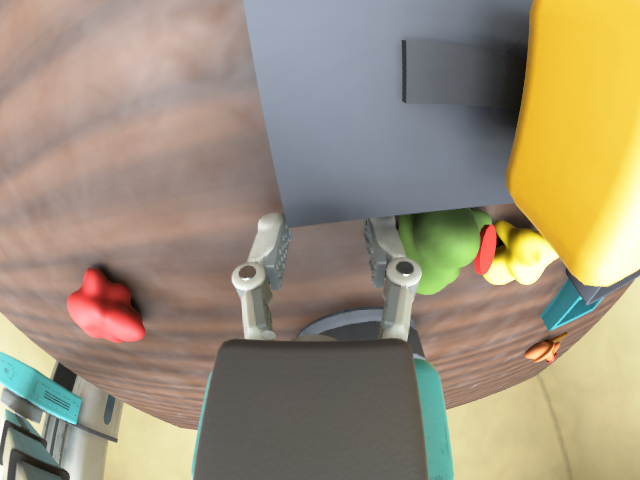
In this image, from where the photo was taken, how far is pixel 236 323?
21.3 cm

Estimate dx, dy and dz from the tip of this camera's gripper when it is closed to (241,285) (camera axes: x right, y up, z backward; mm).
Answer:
(-31, -17, 28)

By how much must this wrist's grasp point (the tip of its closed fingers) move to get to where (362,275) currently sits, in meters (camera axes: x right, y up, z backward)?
(0.026, -0.025, -0.061)

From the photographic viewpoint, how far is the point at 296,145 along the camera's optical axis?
0.221ft

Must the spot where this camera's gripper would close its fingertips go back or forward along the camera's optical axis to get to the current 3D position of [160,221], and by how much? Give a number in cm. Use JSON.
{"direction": "forward", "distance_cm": 1.8}

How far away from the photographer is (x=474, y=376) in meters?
0.429

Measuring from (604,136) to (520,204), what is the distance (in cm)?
2.7

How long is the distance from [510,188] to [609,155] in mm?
28

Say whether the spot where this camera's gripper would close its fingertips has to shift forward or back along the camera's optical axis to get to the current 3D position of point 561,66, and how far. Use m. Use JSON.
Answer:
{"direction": "back", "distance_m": 0.095}

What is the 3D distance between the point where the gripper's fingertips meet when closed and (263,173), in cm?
4.4

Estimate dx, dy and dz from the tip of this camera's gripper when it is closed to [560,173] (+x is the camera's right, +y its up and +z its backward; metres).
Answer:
(0.039, 0.010, 0.087)

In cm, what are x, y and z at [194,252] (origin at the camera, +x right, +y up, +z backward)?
(-7.8, -0.8, -15.7)

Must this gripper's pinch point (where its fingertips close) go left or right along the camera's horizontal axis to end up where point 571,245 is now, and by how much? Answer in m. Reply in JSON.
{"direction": "right", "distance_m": 0.040}

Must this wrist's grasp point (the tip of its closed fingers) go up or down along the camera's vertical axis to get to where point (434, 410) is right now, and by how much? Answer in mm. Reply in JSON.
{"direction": "down", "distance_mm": 37}

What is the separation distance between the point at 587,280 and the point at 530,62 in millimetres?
41

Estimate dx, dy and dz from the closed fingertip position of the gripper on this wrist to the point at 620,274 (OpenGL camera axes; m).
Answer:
(0.048, -0.007, 0.095)

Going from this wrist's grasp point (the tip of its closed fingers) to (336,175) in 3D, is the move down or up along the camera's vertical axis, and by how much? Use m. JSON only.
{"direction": "up", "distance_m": 0.017}

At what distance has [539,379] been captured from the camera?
1.890 meters

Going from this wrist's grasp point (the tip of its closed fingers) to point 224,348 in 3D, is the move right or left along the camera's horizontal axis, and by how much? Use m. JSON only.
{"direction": "left", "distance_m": 0.018}

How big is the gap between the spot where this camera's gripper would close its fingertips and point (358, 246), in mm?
48
